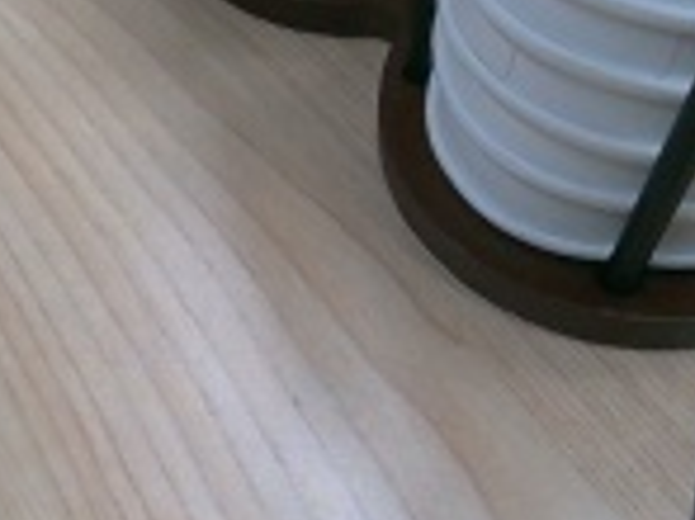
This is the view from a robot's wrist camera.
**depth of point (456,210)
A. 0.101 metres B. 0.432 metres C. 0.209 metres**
C

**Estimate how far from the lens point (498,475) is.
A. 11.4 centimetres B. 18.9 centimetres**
B

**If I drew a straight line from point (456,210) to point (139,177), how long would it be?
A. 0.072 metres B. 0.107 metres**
A

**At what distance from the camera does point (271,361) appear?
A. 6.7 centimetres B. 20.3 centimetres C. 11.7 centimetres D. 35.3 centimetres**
B

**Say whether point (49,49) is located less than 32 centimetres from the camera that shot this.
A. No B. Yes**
B

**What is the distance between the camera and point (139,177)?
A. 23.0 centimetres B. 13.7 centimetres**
A

